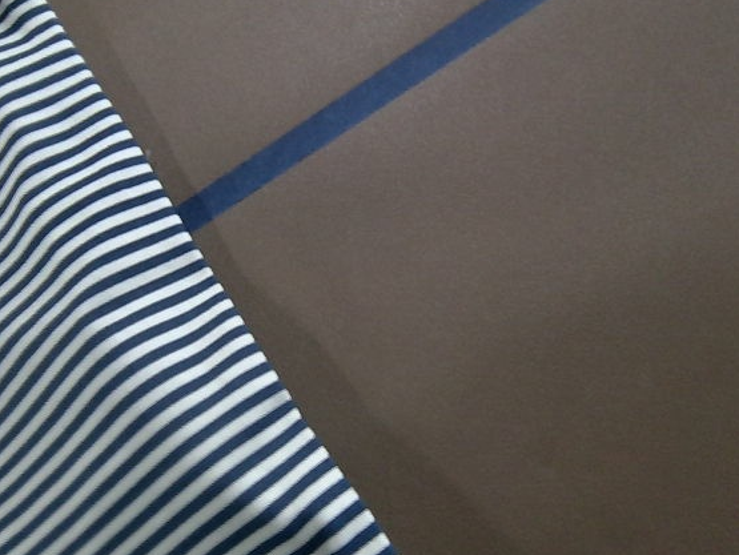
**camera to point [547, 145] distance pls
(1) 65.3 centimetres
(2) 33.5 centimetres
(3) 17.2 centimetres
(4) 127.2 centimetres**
(3) 17.2 centimetres

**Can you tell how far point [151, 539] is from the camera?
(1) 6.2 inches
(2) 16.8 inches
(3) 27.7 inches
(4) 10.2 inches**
(1) 6.2 inches

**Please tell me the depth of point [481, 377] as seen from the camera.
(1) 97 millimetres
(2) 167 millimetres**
(2) 167 millimetres

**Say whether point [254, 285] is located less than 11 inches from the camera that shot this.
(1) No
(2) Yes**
(2) Yes

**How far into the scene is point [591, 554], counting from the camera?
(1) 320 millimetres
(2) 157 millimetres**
(2) 157 millimetres

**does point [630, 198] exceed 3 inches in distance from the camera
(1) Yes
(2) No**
(1) Yes

